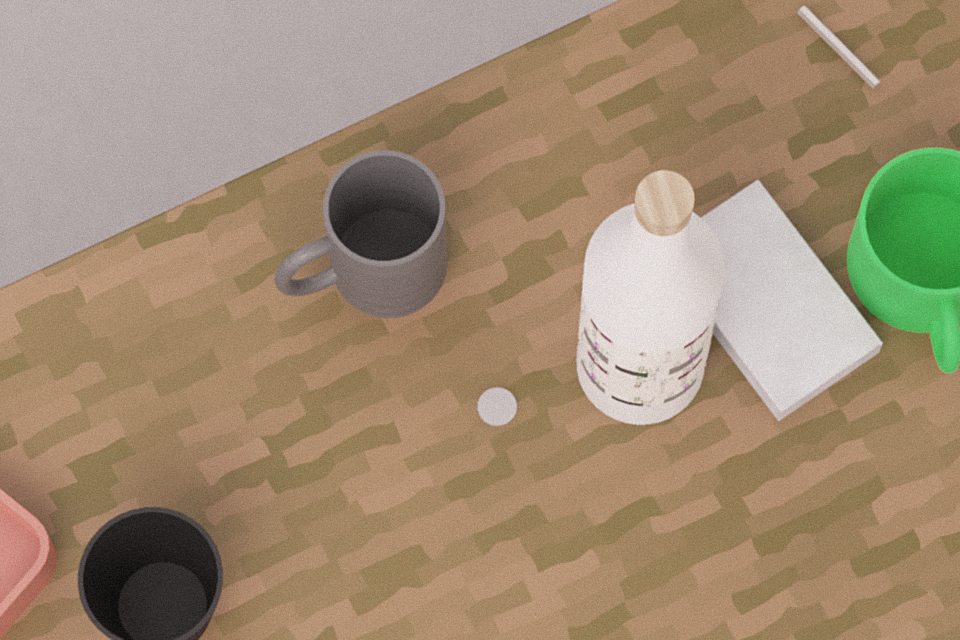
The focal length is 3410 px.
In this image, the depth of the spot at pixel column 349, row 279 is roughly 6.5ft.
The Euclidean distance from the cup at column 150, row 576 to the coin at column 497, row 406 measures 0.7ft.
distance from the spot at pixel column 89, row 195 to the spot at pixel column 349, row 279 is roughly 3.1ft
Of the bottle at column 649, row 304 and the spot at pixel column 89, row 195, the camera is farther from the spot at pixel column 89, row 195.
From where the picture was taken, the spot at pixel column 780, row 313 is about 6.6ft away.
The camera sees the cup at column 150, row 576 at a depth of 6.5ft.
